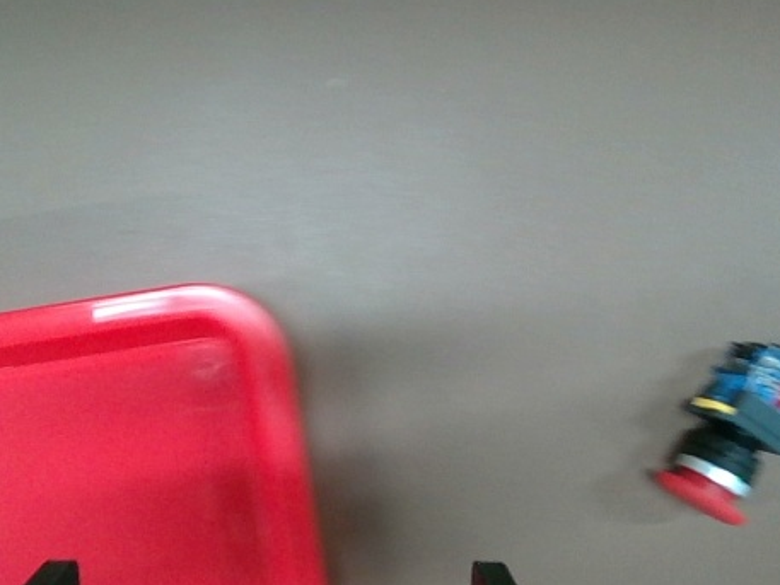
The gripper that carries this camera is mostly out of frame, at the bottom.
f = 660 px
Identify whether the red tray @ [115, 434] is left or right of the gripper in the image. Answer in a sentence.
The red tray @ [115, 434] is positioned to the gripper's left.

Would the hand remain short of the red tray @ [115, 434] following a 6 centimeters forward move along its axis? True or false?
true

